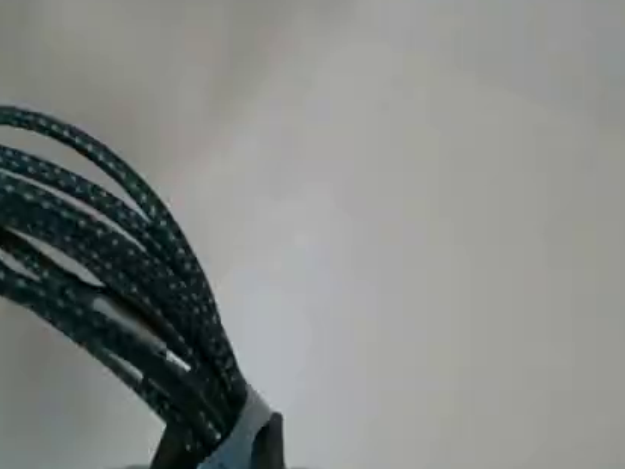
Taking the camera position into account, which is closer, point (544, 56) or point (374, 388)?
point (544, 56)

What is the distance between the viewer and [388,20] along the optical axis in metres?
0.331

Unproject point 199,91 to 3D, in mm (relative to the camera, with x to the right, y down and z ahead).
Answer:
(-66, -82, 336)

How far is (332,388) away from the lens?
0.401 metres

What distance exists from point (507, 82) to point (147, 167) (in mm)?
214

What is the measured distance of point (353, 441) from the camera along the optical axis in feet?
1.363

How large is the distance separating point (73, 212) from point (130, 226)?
0.024 meters

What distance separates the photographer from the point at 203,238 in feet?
1.190

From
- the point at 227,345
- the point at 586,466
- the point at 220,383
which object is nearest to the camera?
the point at 220,383

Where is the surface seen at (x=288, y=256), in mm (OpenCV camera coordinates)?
(-16, 14, 370)

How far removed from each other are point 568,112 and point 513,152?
3.6 cm

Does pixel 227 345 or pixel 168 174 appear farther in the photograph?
pixel 168 174

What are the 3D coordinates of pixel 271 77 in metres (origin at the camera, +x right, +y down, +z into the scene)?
(-0.024, -0.089, 0.336)

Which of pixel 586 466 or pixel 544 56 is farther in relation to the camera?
pixel 586 466

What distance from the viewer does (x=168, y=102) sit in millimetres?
337

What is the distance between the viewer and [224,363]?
15.3cm

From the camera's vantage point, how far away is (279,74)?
1.103 ft

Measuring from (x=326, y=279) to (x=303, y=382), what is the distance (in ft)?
0.252

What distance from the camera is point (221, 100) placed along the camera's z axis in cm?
33.8

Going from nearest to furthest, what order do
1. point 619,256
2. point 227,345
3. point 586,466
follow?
point 227,345 < point 619,256 < point 586,466

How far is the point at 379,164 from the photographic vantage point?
13.99 inches

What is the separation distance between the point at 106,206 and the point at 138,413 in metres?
0.276

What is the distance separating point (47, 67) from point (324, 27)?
15.9 centimetres
